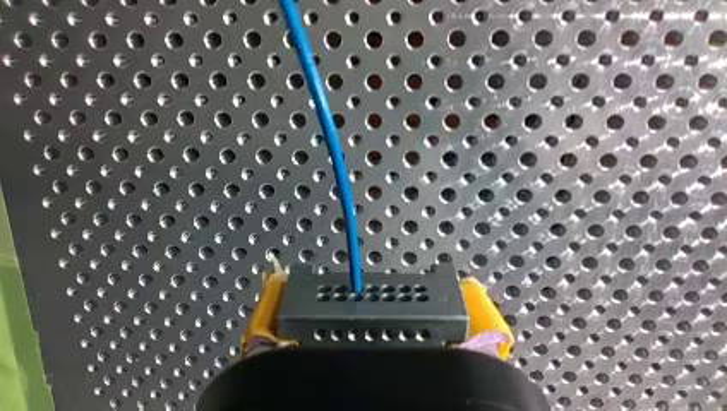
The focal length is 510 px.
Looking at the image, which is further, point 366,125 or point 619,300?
point 619,300

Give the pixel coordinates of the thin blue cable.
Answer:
(331, 136)

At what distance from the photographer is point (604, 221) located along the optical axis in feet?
0.923

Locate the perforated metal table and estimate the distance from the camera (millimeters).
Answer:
[556, 172], 272 millimeters

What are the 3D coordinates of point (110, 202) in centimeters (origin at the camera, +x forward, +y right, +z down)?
(30.1, -14.8, -1.0)

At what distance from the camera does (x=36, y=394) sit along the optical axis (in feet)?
1.195

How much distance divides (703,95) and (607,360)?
0.161 metres

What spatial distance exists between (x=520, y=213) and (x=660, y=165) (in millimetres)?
73

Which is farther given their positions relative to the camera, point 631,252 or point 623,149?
point 631,252

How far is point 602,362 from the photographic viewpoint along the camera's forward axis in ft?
1.041

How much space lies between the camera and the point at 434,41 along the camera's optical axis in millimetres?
251

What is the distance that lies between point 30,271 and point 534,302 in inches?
12.17

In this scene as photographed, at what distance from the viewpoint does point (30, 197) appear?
30.2cm

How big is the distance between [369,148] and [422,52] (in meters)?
0.055

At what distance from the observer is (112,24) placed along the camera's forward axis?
0.259m

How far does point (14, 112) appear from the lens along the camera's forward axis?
0.924 ft

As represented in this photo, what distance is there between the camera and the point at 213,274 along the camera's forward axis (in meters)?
0.314

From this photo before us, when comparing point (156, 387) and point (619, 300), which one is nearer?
point (619, 300)

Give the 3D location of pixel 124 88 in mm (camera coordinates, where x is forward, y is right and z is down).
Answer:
(272, -126, -69)

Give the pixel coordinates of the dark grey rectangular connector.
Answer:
(372, 307)
